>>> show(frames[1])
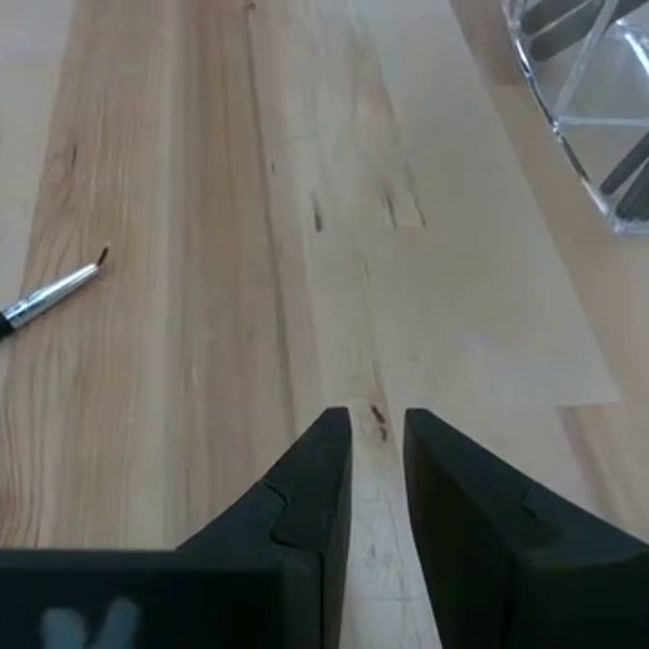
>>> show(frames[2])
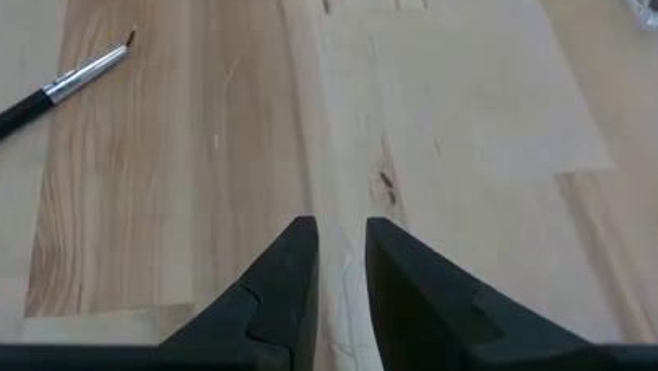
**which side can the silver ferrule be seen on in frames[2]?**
left

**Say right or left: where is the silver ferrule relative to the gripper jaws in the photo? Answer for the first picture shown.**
left

